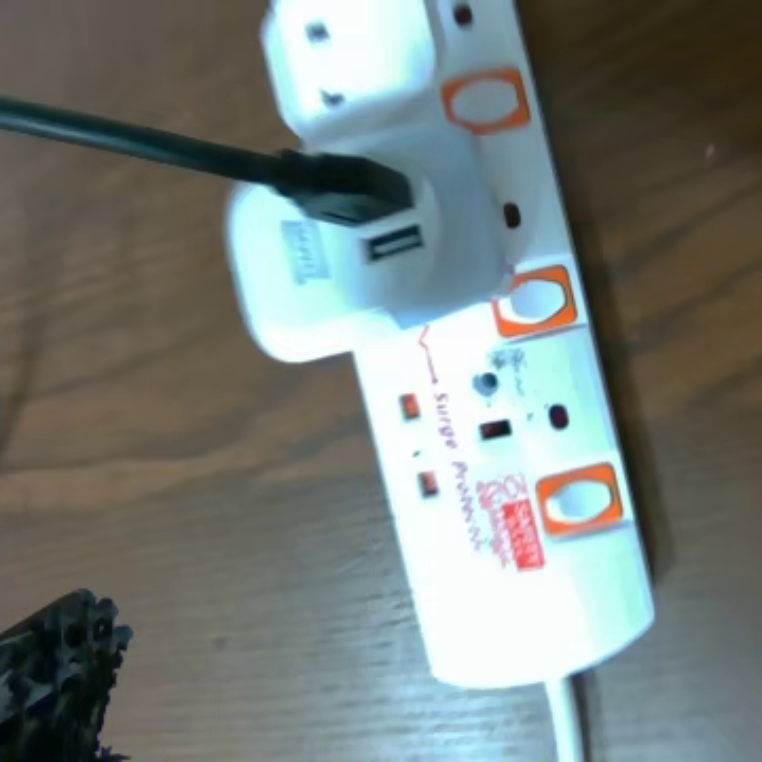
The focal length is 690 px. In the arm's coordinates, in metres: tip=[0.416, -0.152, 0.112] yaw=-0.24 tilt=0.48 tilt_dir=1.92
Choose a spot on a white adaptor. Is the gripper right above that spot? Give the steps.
White adaptor: at (456, 297)
Where the gripper would land: (526, 495)
Error right in the picture ≈ -0.013 m
Error up in the picture ≈ 0.051 m
Picture right, in the arm's axes = (cos(yaw), sin(yaw)) = (cos(-0.24), sin(-0.24)) = (0.971, -0.238)
Picture up, in the arm's axes = (-sin(yaw), cos(yaw)) = (0.238, 0.971)
Move = error right × picture right + error up × picture up = -0.013 × (0.971, -0.238) + 0.051 × (0.238, 0.971) = (0.000, 0.053) m
Target = tip + move = (0.416, -0.152) + (0.000, 0.053) = (0.416, -0.099) m
Length of the move = √(0.000² + 0.053²) = 0.053 m
Lined up (within 0.02 m)? 0.053 ≥ 0.02, so no
